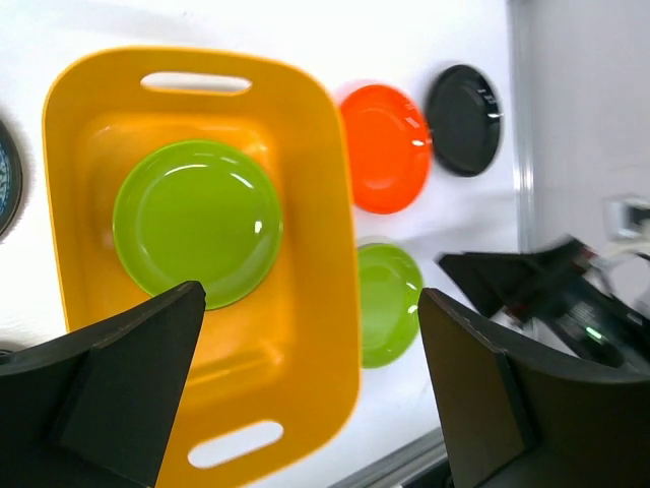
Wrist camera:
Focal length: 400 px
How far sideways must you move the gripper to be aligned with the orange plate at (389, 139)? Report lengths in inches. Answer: 3.2 inches to the right
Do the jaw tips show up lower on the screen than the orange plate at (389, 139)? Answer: yes
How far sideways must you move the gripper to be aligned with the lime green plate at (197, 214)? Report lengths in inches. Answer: 4.3 inches to the left
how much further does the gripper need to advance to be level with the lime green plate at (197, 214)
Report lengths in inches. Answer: 6.5 inches
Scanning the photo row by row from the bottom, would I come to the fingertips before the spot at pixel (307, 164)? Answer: yes
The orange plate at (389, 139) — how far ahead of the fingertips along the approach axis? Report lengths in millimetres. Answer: 330 millimetres
